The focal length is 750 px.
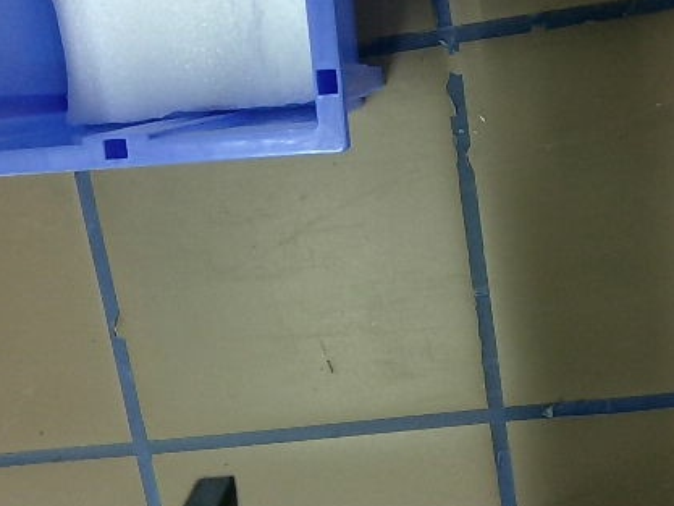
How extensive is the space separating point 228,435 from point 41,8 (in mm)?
283

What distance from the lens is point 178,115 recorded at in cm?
42.4

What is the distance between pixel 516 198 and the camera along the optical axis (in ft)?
1.434

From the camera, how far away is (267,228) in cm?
46.8

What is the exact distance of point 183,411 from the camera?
50.9cm

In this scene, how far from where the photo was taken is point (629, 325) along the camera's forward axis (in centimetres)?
44.4

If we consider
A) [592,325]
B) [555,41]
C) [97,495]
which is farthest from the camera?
[97,495]

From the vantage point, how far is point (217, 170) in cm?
46.4

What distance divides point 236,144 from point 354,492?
28.1 centimetres

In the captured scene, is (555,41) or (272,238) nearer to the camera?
(555,41)

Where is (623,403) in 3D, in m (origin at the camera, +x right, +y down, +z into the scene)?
(0.177, 0.094, 0.456)

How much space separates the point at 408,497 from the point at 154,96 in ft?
0.975

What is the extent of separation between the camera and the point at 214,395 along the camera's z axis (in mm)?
502

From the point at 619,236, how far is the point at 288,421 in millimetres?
240

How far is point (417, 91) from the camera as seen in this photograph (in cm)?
43.2

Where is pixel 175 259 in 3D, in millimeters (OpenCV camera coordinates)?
(-101, 4, 483)

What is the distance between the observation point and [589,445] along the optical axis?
18.38 inches

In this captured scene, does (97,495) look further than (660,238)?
Yes

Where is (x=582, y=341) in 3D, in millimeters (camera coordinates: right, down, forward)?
(150, 55, 451)

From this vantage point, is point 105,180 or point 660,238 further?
point 105,180

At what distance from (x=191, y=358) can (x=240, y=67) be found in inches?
7.64

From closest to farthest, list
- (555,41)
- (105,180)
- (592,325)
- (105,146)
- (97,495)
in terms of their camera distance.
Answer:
(105,146) → (555,41) → (592,325) → (105,180) → (97,495)

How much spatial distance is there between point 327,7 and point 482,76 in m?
0.151
